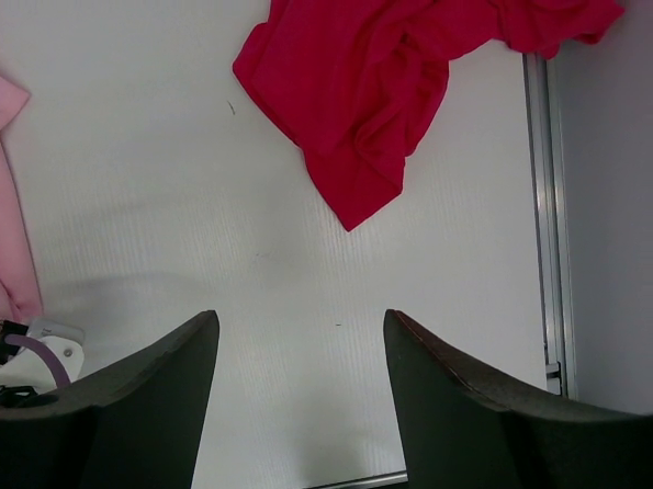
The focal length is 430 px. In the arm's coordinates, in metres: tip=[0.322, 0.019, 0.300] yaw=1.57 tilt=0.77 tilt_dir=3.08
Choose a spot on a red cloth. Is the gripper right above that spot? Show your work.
Red cloth: pixel (347, 74)
Going straight down, the gripper lands at: (285, 253)
Error right in the picture ≈ 0.054 m
Error up in the picture ≈ 0.160 m
Picture right, in the arm's axes = (cos(yaw), sin(yaw)) = (cos(1.57), sin(1.57)) = (0.001, 1.000)
Picture up, in the arm's axes = (-sin(yaw), cos(yaw)) = (-1.000, 0.001)
Move = error right × picture right + error up × picture up = 0.054 × (0.001, 1.000) + 0.160 × (-1.000, 0.001) = (-0.160, 0.054) m
New position = tip + move = (0.322, 0.019) + (-0.160, 0.054) = (0.162, 0.073) m
Length of the move = √((-0.160)² + 0.054²) = 0.169 m
Lined up (within 0.02 m)? 0.169 ≥ 0.02, so no
